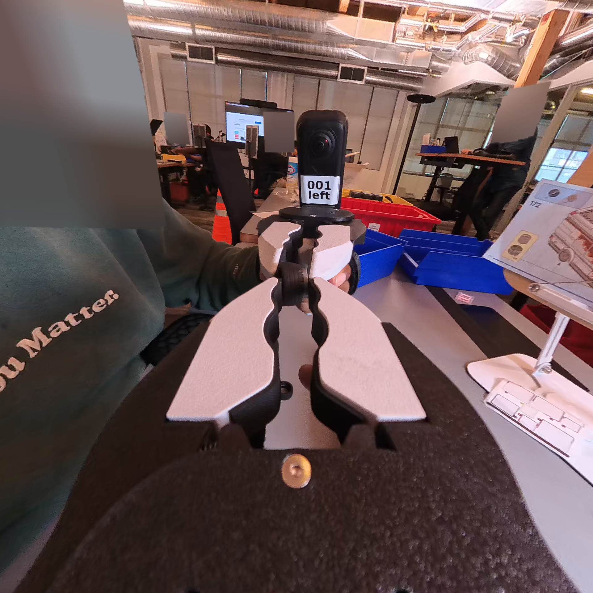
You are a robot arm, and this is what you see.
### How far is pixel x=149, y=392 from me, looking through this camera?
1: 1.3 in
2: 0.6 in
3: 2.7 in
3

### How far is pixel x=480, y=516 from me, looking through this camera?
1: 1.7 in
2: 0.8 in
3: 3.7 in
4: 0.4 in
1

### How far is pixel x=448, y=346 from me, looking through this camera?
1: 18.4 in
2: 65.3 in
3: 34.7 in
1

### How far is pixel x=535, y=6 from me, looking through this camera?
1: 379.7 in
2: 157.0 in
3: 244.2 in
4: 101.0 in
4

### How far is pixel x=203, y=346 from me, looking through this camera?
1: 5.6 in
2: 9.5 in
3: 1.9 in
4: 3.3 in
4

